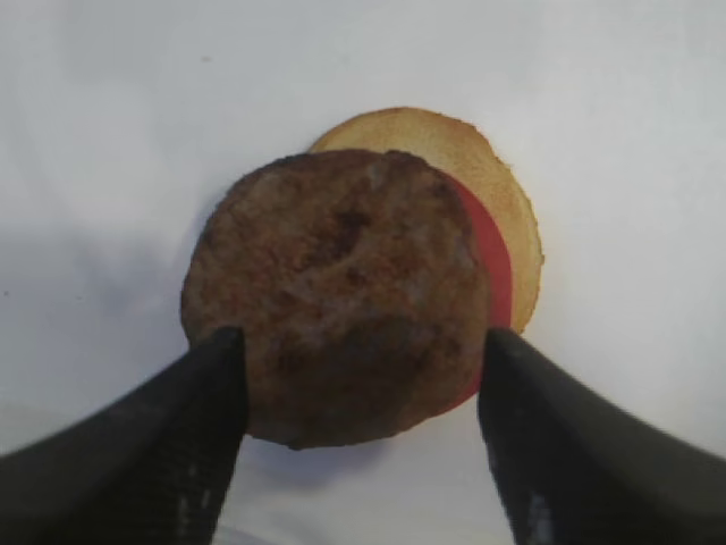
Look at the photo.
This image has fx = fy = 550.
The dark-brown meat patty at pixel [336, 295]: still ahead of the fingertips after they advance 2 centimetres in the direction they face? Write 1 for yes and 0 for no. 1
